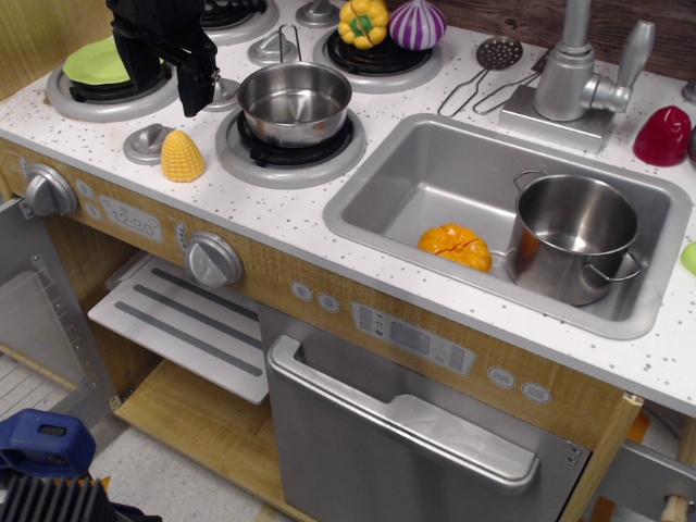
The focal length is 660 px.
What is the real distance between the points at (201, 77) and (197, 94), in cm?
2.5
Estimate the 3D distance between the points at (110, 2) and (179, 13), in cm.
6.3
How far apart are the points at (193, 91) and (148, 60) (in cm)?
6.9
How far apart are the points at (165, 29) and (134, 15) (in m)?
0.036
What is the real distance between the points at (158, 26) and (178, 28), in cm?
1.8
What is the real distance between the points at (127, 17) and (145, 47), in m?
0.026
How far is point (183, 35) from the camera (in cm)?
48.3
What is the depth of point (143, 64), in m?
0.534
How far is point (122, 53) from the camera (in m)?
0.518
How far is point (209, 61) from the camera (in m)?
0.482
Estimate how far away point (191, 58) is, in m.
0.485
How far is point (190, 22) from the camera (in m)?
0.493
